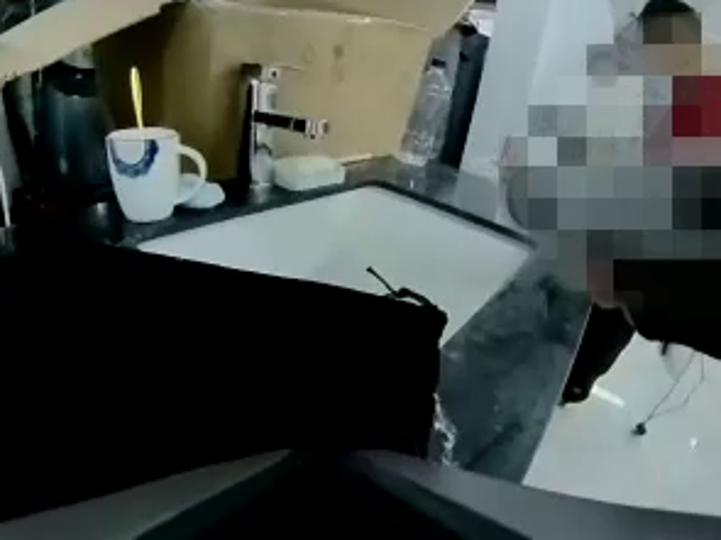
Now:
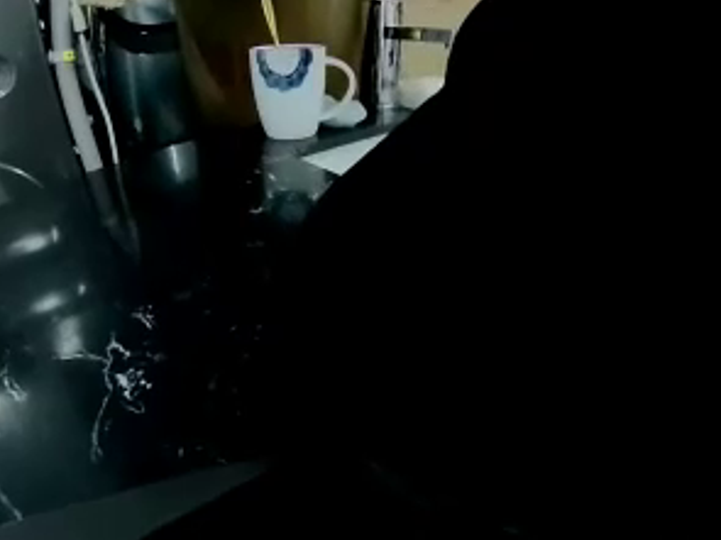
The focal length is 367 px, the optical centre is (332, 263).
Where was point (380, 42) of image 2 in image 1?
[252, 125]
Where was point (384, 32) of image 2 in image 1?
[256, 117]
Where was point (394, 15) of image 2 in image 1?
[266, 101]
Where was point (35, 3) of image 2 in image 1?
out of view
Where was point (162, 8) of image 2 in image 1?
[98, 54]
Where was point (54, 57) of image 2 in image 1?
out of view
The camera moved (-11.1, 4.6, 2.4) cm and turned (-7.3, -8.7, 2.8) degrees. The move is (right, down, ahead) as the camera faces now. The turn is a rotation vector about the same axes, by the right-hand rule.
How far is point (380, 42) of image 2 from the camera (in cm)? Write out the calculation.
In image 1: (252, 125)
Lens distortion: too large to triangulate
Estimated depth ≈ 44.2 cm
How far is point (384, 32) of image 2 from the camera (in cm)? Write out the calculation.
In image 1: (256, 117)
Lens distortion: too large to triangulate
Estimated depth ≈ 43.0 cm
